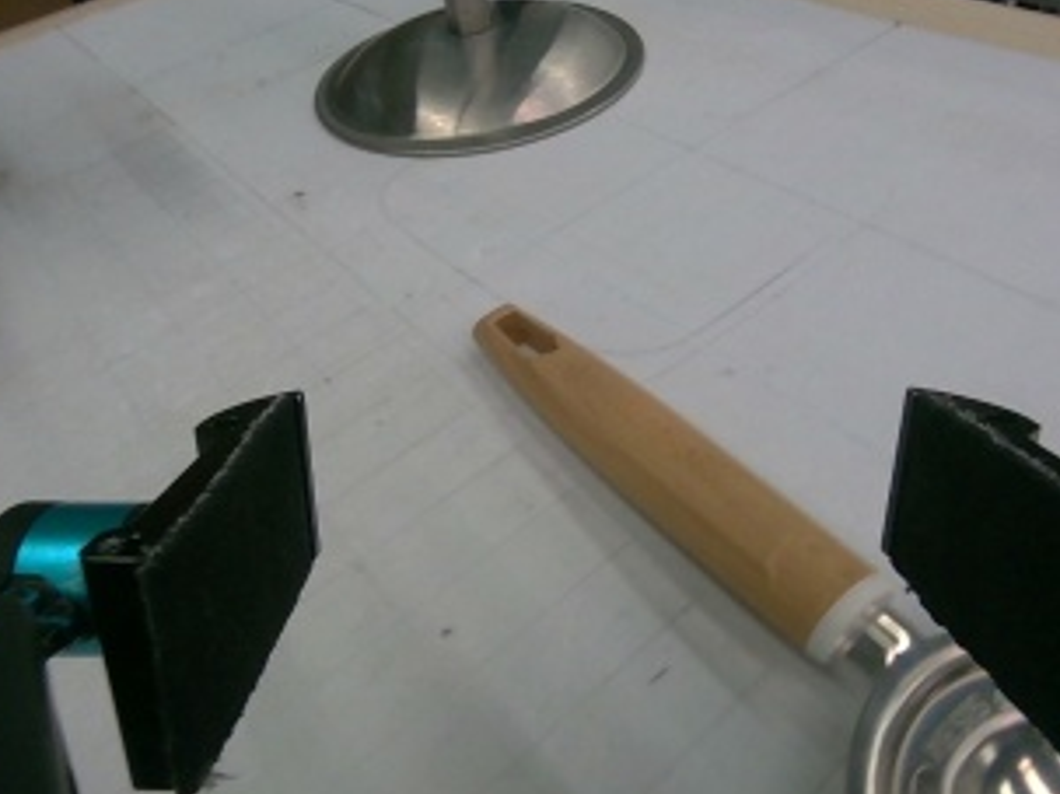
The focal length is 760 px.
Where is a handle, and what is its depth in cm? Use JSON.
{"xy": [673, 477], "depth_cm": 15.9}
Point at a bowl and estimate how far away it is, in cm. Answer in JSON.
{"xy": [988, 757], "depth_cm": 11.6}
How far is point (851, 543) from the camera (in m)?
0.163
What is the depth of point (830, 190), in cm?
24.3
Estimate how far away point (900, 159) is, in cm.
24.9
